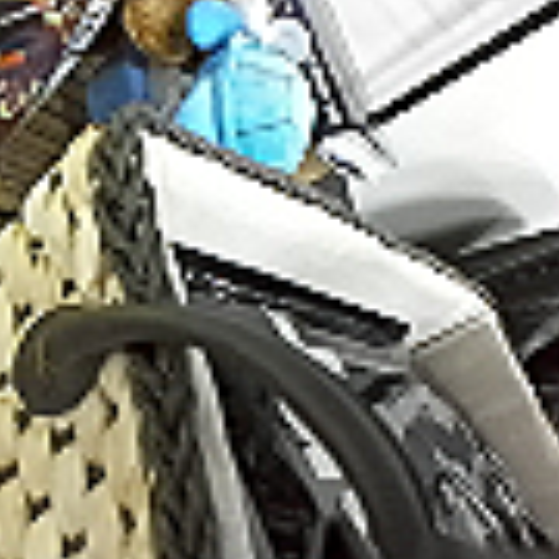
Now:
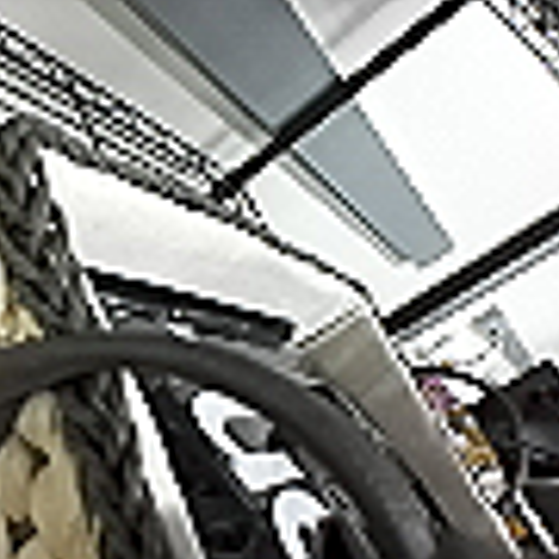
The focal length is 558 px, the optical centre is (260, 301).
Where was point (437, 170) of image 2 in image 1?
out of view
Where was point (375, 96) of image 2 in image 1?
out of view
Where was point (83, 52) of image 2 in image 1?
out of view
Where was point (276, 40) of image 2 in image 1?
out of view
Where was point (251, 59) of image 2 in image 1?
out of view
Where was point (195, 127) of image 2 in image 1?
out of view
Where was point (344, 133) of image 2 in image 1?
out of view
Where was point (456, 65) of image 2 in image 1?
out of view
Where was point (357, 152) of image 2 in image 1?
out of view
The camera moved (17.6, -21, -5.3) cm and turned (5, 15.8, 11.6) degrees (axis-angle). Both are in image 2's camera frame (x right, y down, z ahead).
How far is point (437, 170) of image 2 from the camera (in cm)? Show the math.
Same point in image 1: out of view, so can't triangulate
Depth by eye ≈ 117.2 cm
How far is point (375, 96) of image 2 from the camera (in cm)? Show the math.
Same point in image 1: out of view, so can't triangulate
Depth by eye ≈ 89.5 cm
